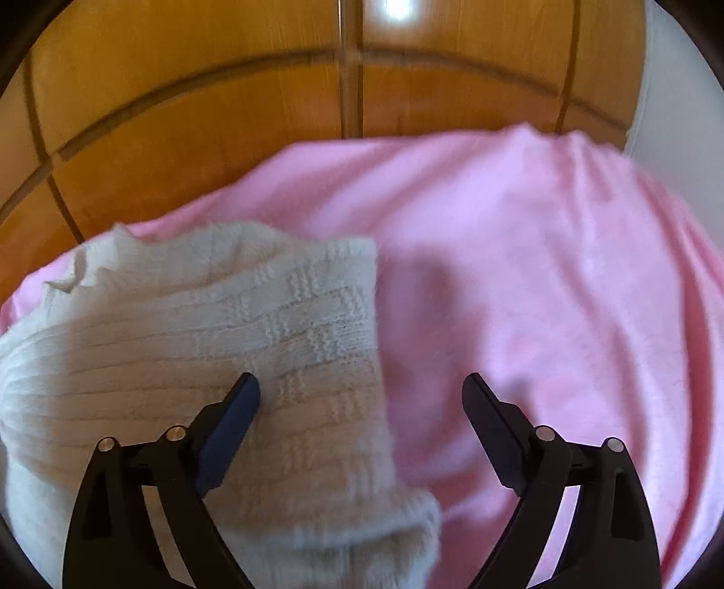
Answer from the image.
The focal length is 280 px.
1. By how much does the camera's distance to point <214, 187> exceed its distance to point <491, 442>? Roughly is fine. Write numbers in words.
nineteen centimetres
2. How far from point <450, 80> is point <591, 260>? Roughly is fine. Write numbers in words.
twenty-six centimetres
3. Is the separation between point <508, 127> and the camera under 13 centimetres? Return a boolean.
false
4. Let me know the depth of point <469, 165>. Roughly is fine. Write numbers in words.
twenty-two centimetres
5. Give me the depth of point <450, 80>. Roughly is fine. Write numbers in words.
twenty-five centimetres
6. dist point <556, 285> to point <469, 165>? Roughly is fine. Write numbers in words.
thirteen centimetres
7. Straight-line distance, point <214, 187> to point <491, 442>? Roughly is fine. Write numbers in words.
thirty-four centimetres
